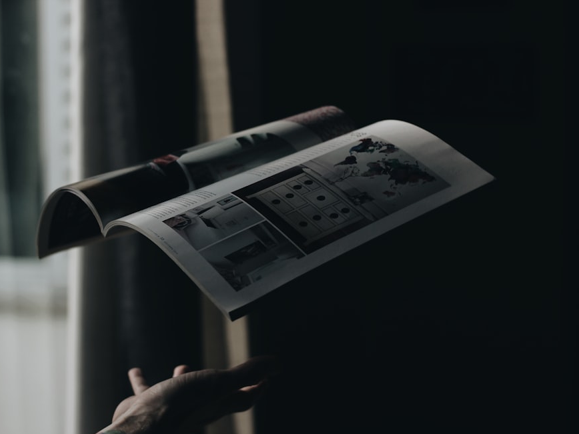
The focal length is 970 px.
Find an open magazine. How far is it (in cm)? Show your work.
Pixel: (271, 201)
Edge pixels: (38, 241), (488, 174)
Size in the image = sqrt((488 - 38)^2 + (241 - 174)^2) = 455 px
True size: about 35.0 cm
Depth = focal length * true size / size in the image = 970 * 35.0 / 455 = 74.6 cm
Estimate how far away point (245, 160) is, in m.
0.817
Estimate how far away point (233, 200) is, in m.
0.727
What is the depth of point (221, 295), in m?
0.648
